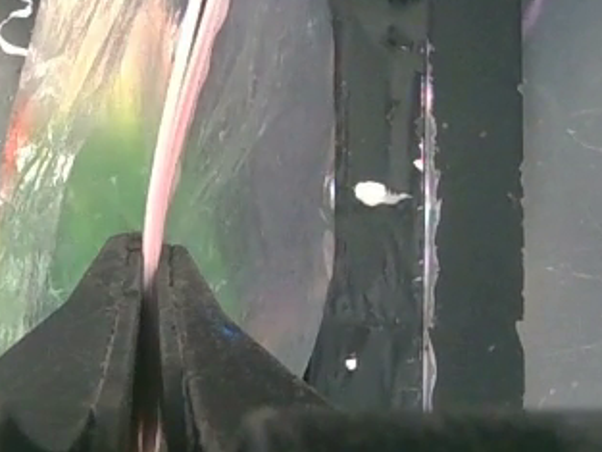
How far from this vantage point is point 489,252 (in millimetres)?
476

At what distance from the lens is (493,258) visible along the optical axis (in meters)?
0.476

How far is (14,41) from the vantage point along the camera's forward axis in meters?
0.409

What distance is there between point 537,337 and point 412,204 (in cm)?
9.9

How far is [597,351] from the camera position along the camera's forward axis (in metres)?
0.492

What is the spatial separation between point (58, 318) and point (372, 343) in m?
0.368

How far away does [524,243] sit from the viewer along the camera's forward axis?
0.481m

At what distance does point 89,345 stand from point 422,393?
15.31 inches

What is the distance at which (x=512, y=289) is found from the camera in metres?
0.479

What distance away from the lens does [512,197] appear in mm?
480

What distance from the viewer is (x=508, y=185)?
0.480 m

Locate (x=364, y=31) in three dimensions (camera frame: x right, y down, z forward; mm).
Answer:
(33, -107, 463)

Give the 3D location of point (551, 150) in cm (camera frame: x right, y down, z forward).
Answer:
(13.5, -4.3, 48.8)

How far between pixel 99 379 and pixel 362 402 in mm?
386

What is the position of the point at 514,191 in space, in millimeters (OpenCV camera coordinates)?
(114, -20, 481)

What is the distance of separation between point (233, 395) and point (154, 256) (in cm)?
5.2

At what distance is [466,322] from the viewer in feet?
1.545

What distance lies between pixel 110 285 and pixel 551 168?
408 mm
